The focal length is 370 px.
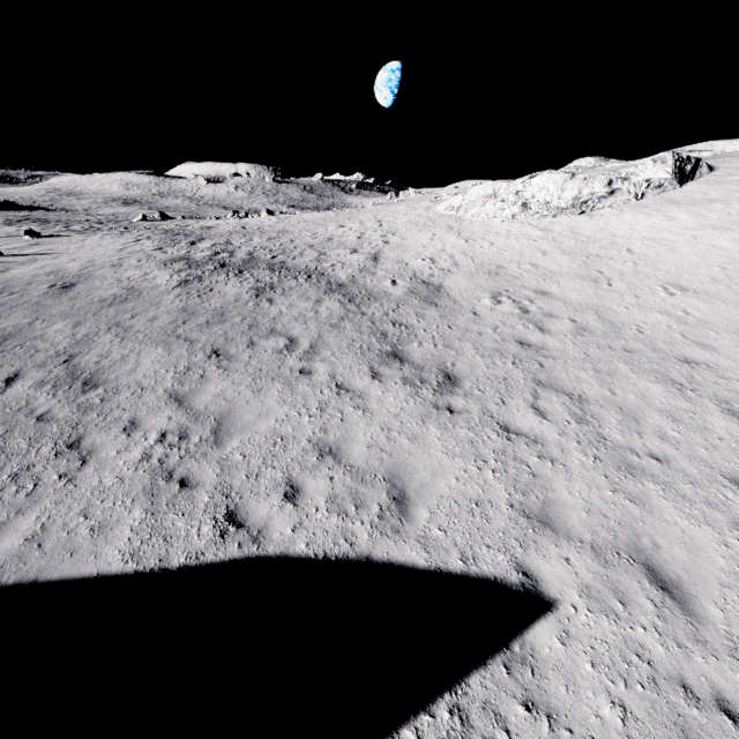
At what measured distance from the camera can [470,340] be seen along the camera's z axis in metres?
11.6

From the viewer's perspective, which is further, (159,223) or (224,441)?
(159,223)

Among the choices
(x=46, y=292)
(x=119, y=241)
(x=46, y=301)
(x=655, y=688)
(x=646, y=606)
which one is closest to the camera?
(x=655, y=688)

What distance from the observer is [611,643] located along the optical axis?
15.8 feet

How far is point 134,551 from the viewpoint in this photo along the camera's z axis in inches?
227

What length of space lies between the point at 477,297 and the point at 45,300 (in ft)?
53.3

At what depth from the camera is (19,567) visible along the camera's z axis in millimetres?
5480

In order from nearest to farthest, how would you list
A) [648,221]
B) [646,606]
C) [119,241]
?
[646,606]
[648,221]
[119,241]

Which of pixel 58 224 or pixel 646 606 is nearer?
pixel 646 606

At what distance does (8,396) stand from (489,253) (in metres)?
19.1

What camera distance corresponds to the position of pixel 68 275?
1677 centimetres

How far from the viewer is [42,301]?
534 inches

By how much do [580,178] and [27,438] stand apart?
2606 cm

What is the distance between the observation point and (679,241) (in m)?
16.2

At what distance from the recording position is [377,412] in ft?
28.5

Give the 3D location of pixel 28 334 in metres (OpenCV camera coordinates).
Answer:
(-10.42, -1.08, 11.28)

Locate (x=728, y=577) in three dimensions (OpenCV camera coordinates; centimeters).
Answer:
(530, 308, 546)

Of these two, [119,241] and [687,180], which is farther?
[119,241]

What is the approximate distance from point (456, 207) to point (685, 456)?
2444cm

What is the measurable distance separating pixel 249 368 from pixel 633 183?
77.3 feet

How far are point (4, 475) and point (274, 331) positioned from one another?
7.23m

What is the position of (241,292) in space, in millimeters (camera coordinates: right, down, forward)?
(-5271, -3172, 15266)

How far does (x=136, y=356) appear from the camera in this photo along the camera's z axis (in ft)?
34.3
